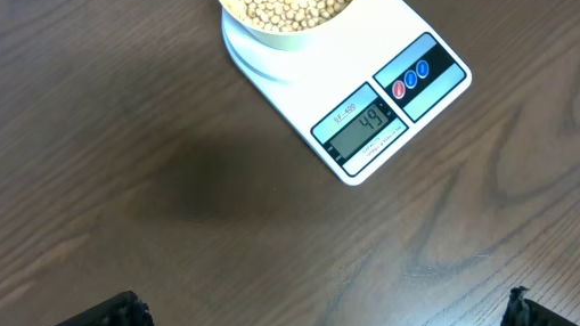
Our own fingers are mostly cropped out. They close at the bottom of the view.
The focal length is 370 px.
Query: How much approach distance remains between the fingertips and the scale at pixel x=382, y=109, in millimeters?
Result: 247 millimeters
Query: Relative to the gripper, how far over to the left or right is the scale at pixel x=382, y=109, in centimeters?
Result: right 4.7 centimeters
